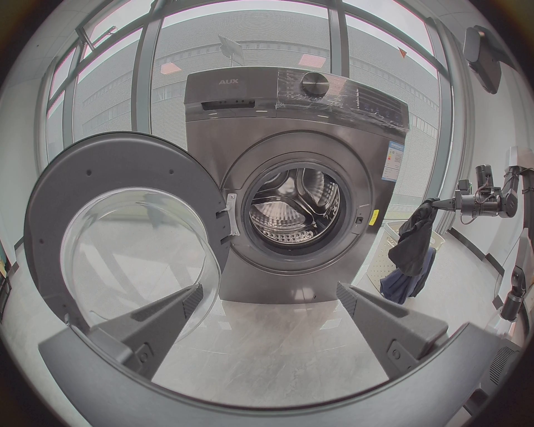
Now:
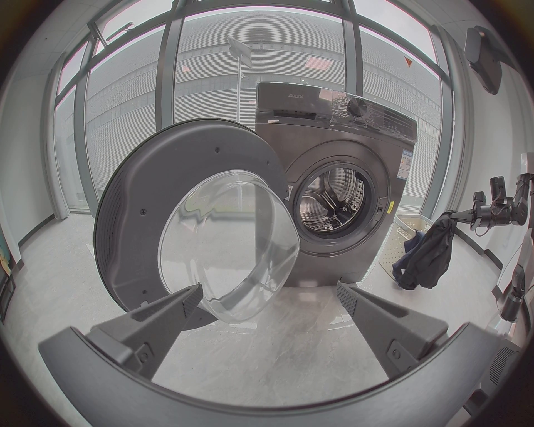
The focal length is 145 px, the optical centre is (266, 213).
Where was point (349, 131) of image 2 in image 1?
[306, 119]
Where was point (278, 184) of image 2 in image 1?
[199, 194]
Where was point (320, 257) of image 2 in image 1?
[285, 275]
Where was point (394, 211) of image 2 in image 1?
[381, 217]
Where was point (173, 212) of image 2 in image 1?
[63, 237]
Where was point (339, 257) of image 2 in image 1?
[310, 275]
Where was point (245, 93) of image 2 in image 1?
hidden
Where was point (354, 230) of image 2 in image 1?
[326, 245]
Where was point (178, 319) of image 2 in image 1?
on the gripper
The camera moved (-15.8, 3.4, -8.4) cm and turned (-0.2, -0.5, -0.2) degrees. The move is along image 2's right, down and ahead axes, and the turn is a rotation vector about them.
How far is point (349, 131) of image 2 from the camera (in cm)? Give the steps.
Same point in image 1: (306, 119)
Lens distortion: too large to triangulate
Depth ≈ 36.2 cm
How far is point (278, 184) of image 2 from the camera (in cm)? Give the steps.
Same point in image 1: (199, 194)
Lens distortion: small
Without the rotation = (199, 194) rotated by (0.2, 0.5, 0.2) degrees = (201, 193)
Disparity in x = 201 − 278 = -77 px
Pixels from centre = 201 − 266 = -65 px
Depth = (focal length × move right − pixels from centre × move ahead) ÷ disparity = (145 × (-15.8) − (-65) × (-8.4)) ÷ (-77) = (-2291 − 546) ÷ (-77) = -2837 ÷ (-77) = 36.8 cm
